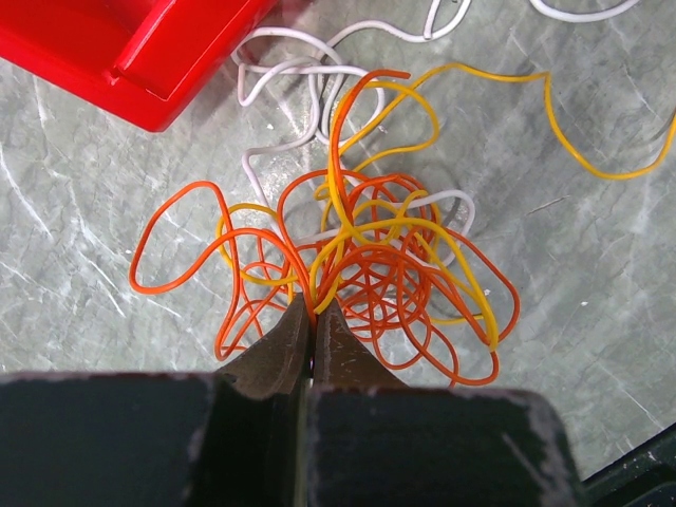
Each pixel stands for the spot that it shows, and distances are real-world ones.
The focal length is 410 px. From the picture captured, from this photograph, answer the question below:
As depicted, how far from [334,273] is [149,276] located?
5.06 inches

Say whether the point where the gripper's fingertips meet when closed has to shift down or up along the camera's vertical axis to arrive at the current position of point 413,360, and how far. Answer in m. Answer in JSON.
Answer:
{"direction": "down", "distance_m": 0.033}

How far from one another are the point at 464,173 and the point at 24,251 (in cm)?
23.5

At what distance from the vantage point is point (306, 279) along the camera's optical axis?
13.8cm

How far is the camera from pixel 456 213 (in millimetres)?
187

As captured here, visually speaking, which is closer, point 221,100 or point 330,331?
point 330,331

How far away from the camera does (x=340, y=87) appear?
176 mm

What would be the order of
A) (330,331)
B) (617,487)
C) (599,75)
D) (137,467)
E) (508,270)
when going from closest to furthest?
(137,467)
(330,331)
(599,75)
(508,270)
(617,487)

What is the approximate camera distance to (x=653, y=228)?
6.96 inches

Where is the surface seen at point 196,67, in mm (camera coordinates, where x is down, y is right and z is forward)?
(-69, -51, 149)

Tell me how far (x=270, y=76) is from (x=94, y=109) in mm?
90

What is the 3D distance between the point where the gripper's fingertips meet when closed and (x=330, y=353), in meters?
0.059

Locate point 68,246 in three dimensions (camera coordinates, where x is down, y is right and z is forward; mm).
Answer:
(-5, -145, 221)

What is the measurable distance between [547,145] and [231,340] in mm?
180

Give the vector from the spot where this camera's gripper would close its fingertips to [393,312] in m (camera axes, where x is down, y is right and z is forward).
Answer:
(0.009, 0.033, 0.048)

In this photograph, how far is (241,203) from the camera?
0.653 feet

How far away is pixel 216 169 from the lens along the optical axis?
0.196m

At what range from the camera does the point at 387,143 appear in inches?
7.12

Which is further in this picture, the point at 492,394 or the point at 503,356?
the point at 503,356

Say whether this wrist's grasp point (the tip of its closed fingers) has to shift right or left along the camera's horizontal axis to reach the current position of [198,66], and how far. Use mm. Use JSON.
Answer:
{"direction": "left", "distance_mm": 44}

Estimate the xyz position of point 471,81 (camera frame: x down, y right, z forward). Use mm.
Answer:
(-72, 55, 169)

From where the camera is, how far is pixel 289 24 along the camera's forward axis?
0.562 ft

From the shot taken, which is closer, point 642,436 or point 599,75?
point 599,75

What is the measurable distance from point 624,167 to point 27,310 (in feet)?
1.034

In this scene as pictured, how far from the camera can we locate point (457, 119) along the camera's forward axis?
17.4 cm

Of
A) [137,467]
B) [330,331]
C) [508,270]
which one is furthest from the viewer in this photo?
[508,270]

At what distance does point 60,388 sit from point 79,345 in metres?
0.247
